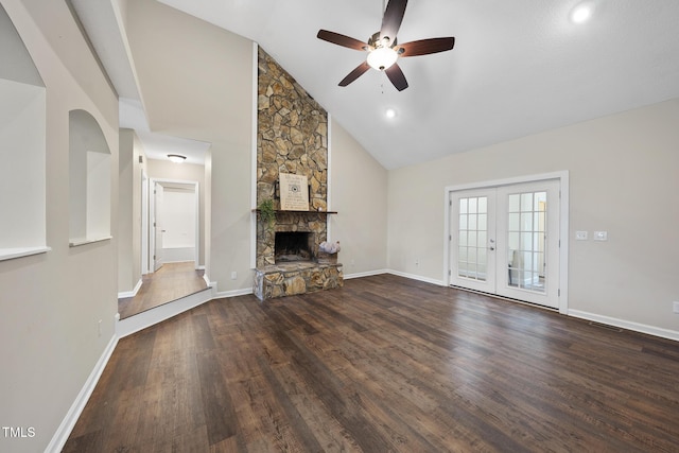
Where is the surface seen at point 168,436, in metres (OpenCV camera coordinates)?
(-1.04, 1.28, 1.52)

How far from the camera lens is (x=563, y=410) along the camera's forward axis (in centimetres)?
177

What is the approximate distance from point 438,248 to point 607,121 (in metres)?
3.11

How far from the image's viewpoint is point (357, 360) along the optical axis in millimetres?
2393

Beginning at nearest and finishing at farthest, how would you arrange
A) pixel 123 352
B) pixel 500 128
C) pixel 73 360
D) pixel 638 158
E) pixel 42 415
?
pixel 42 415 < pixel 73 360 < pixel 123 352 < pixel 638 158 < pixel 500 128

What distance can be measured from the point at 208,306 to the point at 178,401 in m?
2.20

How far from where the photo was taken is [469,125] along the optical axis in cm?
432

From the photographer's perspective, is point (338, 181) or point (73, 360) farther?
point (338, 181)

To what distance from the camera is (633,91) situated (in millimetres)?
2977

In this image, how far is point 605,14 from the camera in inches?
97.9

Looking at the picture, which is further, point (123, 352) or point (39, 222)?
point (123, 352)

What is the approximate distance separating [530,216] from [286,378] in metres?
4.30

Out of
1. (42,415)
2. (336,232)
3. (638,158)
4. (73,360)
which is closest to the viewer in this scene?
(42,415)

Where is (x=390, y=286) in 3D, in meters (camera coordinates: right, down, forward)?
(1.05, 1.24, 5.12)

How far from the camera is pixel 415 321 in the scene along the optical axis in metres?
3.33

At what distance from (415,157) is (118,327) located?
573cm

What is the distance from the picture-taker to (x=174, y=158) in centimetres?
489

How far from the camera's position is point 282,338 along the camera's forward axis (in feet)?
9.23

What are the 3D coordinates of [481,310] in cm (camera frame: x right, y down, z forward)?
(215, 127, 379)

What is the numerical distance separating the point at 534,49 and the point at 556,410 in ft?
12.1

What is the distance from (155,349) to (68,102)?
2265mm

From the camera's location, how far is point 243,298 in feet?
14.0

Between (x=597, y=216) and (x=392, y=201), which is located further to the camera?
(x=392, y=201)
